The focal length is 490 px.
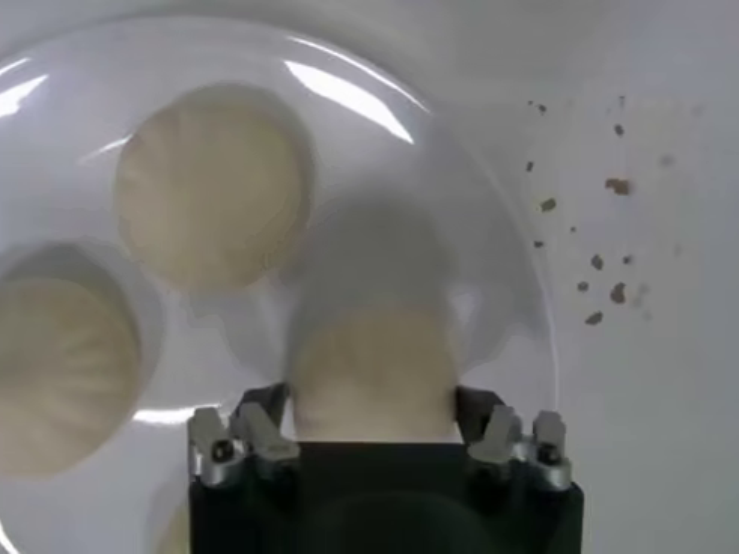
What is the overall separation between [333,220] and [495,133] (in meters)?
0.09

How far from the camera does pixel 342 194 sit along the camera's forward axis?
230 millimetres

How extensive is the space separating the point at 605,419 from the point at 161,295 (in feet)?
0.76

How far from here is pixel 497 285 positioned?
0.24 m

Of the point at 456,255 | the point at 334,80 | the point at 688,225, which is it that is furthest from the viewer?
the point at 688,225

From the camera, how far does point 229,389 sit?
0.23 meters

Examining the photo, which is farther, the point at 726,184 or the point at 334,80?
the point at 726,184

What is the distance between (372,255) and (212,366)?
3.57 inches

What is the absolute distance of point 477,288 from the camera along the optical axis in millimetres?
244

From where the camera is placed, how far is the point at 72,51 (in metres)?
0.19

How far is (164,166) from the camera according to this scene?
0.672ft

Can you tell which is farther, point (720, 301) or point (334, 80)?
point (720, 301)

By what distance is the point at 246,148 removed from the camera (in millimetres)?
210

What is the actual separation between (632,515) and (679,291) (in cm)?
12.1

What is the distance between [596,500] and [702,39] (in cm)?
24.9

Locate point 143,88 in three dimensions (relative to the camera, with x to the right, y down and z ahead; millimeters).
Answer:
(-95, -79, 202)

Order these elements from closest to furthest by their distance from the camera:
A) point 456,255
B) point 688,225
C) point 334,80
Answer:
point 334,80, point 456,255, point 688,225

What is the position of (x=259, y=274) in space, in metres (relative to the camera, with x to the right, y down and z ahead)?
(-0.050, -0.001, 0.221)

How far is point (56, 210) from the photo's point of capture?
0.21 meters

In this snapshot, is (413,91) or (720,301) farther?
(720,301)

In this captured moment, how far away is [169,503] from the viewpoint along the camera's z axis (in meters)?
0.22

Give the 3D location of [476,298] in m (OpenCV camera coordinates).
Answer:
(0.052, 0.011, 0.244)

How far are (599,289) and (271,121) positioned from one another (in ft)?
0.60
